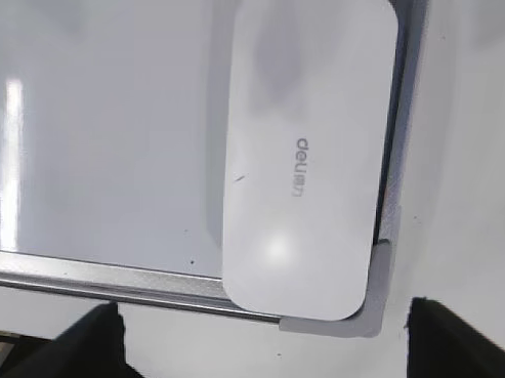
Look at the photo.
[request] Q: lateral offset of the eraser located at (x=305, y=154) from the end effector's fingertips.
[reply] Just about 1.8 centimetres to the right.
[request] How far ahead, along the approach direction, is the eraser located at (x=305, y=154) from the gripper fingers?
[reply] Estimated 8.7 centimetres.
